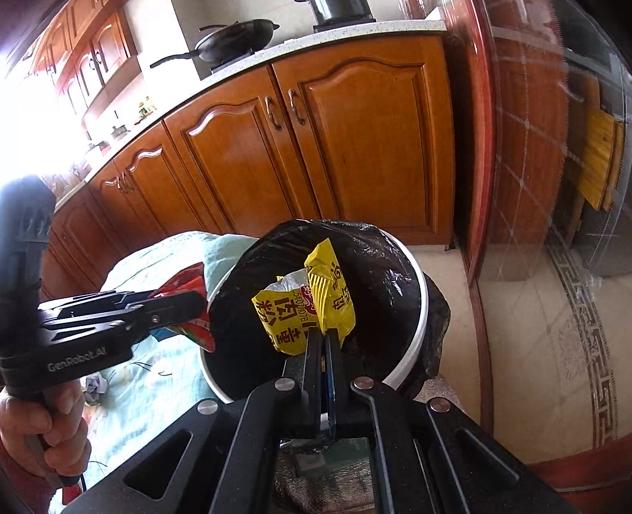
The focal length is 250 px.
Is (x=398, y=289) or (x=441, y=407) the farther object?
(x=398, y=289)

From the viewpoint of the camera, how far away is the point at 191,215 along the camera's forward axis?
3.249ft

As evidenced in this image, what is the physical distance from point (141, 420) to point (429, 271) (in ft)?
2.895

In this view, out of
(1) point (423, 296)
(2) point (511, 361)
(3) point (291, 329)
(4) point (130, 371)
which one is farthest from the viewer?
(2) point (511, 361)

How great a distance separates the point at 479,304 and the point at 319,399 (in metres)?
0.718

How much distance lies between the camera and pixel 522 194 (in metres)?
0.317

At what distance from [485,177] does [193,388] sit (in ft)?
2.211

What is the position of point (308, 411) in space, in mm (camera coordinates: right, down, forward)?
(-3, 49, 68)

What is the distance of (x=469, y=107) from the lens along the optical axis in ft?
1.691

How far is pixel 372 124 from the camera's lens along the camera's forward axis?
59.7cm

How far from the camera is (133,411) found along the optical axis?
0.585ft

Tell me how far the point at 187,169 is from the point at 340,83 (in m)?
0.633

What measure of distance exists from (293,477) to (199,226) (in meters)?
1.025

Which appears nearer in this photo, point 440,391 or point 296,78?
point 440,391

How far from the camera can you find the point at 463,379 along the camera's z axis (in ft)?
1.711

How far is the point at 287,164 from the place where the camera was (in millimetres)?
741

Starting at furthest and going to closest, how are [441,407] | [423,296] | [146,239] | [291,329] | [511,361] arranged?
[146,239] → [511,361] → [423,296] → [291,329] → [441,407]

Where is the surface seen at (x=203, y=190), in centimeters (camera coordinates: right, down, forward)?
(-44.2, -26.3, 88.4)

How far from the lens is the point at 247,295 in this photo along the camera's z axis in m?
0.259

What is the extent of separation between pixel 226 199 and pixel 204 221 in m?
0.190

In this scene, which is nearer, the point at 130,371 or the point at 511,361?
the point at 130,371

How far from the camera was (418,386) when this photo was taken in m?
0.145

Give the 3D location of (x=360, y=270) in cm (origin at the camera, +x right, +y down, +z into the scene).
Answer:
(4.7, 1.4, 26.4)
